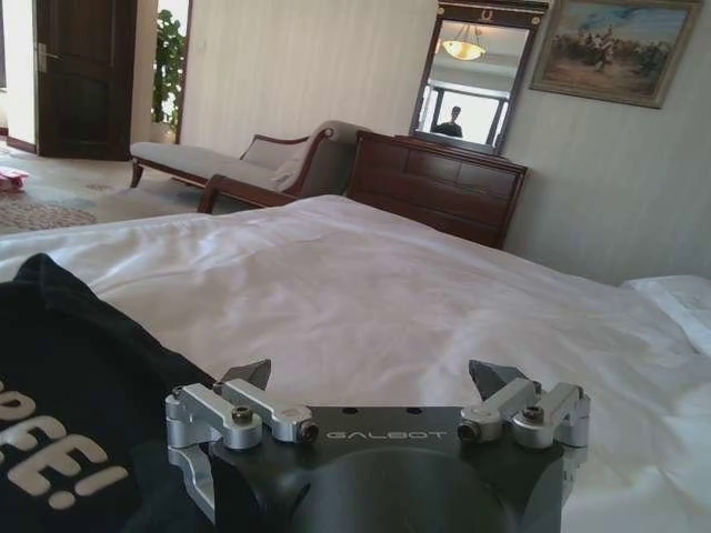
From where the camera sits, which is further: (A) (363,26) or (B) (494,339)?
(A) (363,26)

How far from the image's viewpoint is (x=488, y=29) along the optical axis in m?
2.937

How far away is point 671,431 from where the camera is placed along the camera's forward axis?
1.715ft

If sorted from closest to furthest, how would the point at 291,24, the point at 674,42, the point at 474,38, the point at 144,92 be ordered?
1. the point at 674,42
2. the point at 474,38
3. the point at 291,24
4. the point at 144,92

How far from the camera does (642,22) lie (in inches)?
103.02

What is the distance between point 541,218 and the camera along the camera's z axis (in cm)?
307.8

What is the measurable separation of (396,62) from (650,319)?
114.37 inches

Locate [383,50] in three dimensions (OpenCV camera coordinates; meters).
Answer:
(0.259, -1.688, 3.323)

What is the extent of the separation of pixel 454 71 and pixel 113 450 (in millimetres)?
3299

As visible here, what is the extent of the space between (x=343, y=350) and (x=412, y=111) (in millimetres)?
3055

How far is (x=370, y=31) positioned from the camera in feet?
10.963

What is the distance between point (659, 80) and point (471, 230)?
1.439 meters

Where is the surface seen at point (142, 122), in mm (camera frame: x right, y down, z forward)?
(-2317, -1651, 4835)

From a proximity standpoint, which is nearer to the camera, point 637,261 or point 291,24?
point 637,261

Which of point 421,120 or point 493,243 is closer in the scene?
point 493,243

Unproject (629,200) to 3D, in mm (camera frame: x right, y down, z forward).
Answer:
(1831, -458, 2830)

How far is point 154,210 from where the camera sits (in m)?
3.215

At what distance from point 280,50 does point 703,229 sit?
3393mm

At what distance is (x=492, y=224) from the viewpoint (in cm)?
277.2

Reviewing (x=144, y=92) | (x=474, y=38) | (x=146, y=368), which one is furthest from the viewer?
(x=144, y=92)

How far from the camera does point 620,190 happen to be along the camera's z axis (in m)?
2.842

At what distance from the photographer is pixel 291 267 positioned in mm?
785

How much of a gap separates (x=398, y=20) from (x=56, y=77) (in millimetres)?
3195
